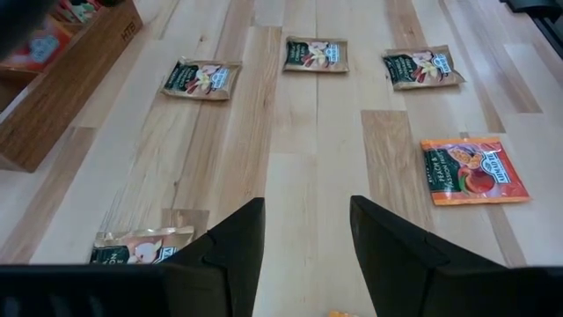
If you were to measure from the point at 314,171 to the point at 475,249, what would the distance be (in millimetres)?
134

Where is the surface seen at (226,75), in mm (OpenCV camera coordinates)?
(-63, -95, 316)

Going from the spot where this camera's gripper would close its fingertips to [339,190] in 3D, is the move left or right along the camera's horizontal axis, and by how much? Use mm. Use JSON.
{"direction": "right", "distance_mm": 36}

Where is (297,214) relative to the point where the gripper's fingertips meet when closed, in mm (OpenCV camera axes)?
(1, 23, 118)

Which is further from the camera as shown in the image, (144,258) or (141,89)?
(141,89)

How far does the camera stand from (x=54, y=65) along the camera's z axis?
10.60 inches

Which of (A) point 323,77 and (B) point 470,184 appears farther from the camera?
(A) point 323,77

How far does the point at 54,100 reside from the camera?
10.74 inches

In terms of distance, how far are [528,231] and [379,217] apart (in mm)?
205

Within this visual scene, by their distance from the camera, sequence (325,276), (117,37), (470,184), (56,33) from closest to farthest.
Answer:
(325,276), (470,184), (56,33), (117,37)

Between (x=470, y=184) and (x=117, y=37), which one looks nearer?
(x=470, y=184)

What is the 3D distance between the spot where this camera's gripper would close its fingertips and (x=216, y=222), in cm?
13.6

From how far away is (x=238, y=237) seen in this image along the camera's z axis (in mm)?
72

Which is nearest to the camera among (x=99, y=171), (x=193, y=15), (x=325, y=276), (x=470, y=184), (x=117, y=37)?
(x=325, y=276)

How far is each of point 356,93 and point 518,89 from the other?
0.552 feet

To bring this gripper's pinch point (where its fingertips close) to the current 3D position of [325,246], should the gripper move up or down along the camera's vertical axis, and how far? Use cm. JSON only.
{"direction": "down", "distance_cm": 4.4}

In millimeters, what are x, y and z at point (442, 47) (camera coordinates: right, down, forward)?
(184, -130, 326)

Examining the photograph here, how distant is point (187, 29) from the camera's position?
1.236ft

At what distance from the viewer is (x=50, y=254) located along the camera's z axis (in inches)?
8.55

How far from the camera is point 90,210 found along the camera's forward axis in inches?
9.30

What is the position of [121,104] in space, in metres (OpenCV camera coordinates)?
(-0.173, -0.061, 0.303)

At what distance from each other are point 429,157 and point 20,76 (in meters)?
0.394

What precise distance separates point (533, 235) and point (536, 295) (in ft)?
0.777

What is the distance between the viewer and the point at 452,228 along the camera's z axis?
0.710 feet

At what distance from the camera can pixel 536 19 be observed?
35.3cm

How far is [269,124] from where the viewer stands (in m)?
0.280

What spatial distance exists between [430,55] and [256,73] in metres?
0.197
